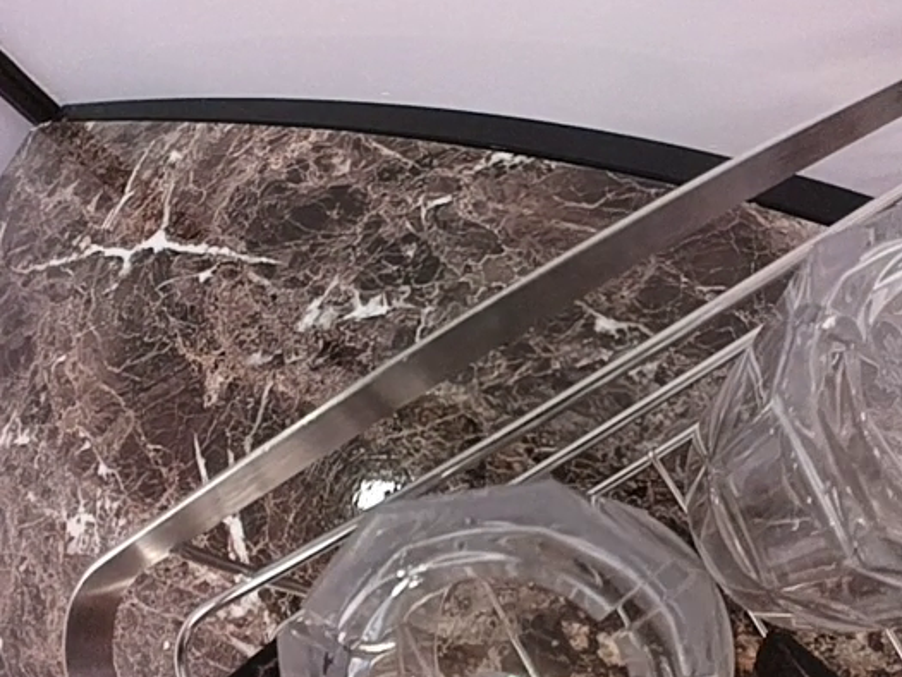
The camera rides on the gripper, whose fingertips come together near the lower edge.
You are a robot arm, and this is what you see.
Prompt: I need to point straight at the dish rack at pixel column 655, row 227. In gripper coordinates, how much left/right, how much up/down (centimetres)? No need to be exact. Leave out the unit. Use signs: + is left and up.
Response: -2, +7

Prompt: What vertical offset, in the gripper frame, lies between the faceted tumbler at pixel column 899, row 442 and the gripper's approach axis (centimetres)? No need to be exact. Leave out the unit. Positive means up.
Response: +5

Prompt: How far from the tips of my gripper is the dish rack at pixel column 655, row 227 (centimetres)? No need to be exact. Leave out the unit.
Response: 8

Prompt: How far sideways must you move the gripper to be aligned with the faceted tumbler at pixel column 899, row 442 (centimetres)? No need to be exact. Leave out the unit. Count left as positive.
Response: -5

